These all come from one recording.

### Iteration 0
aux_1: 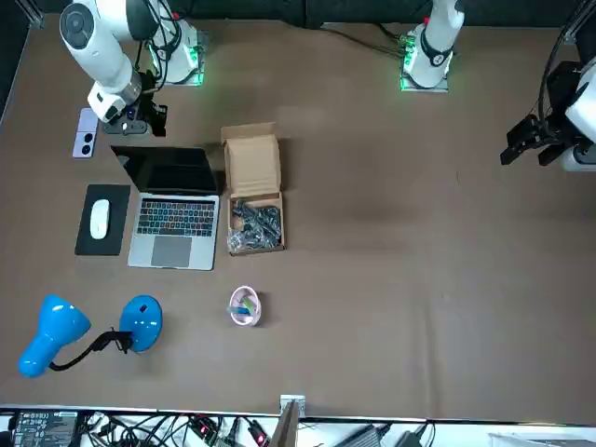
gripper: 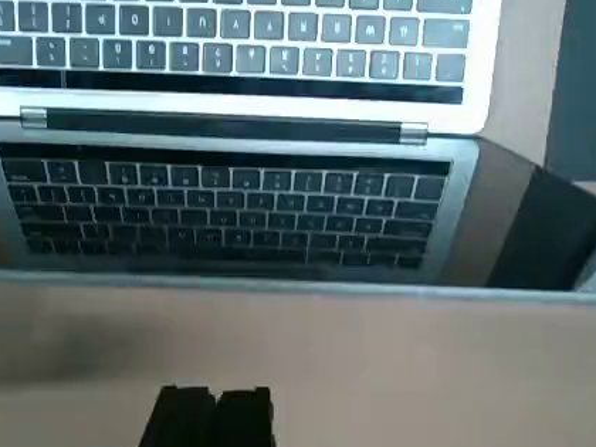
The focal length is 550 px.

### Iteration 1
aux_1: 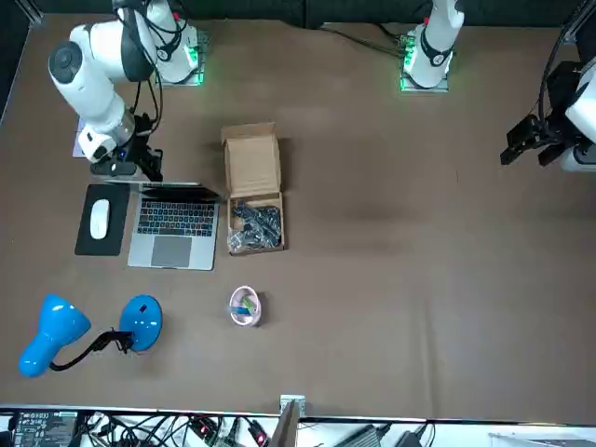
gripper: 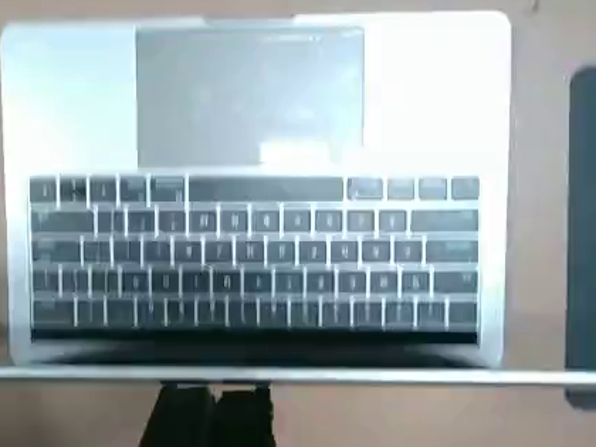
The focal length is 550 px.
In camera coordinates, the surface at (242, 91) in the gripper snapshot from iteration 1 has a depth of 33.1 cm.
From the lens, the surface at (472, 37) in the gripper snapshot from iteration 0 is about 32.4 cm away.
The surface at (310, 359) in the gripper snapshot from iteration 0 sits 35.6 cm from the camera.
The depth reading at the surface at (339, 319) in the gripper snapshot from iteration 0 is 35.3 cm.
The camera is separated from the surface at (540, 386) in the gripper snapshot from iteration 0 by 37.3 cm.
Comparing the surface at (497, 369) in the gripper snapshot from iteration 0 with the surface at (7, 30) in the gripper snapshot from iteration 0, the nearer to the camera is the surface at (7, 30) in the gripper snapshot from iteration 0.
